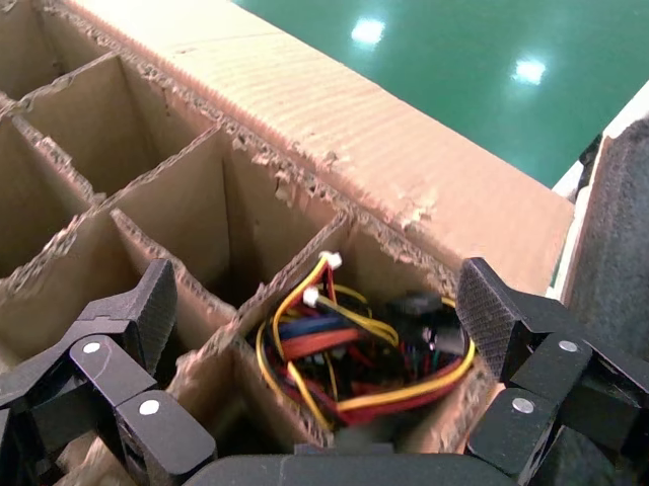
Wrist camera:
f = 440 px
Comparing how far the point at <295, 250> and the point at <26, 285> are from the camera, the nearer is the point at <26, 285>.
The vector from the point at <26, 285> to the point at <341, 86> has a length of 21.8 cm.
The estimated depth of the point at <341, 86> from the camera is 29.4 cm.
